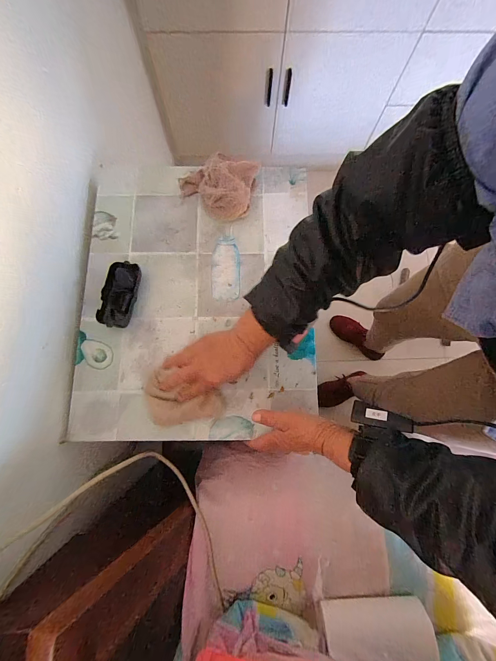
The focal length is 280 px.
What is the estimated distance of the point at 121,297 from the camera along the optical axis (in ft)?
1.517

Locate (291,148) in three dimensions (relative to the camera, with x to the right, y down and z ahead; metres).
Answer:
(0.189, -0.796, 1.229)

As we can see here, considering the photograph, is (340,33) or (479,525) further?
(340,33)

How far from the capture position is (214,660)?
0.925 feet

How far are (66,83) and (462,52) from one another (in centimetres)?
134.4

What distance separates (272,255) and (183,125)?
3.157 ft

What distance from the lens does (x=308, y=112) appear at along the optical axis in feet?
3.629

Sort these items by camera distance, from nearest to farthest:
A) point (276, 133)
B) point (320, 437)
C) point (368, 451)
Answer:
1. point (368, 451)
2. point (320, 437)
3. point (276, 133)

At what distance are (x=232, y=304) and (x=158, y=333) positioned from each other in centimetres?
13.4

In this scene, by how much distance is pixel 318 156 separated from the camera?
127.4 cm

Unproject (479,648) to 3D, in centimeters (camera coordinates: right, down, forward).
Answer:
(35.2, 48.3, 42.8)

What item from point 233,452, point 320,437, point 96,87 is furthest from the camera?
point 96,87

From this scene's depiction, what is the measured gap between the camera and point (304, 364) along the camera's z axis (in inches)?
18.24

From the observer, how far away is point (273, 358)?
465 millimetres

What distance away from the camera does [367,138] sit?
120.2 centimetres

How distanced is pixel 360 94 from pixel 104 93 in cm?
92.9

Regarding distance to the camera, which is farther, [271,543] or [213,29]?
[213,29]

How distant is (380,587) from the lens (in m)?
0.465

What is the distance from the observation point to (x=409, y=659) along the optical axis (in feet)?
1.314

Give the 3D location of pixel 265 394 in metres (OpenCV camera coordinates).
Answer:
(0.029, 0.103, 0.454)

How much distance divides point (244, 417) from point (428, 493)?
256mm

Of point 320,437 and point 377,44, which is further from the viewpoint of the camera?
point 377,44

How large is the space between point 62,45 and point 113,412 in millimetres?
1172
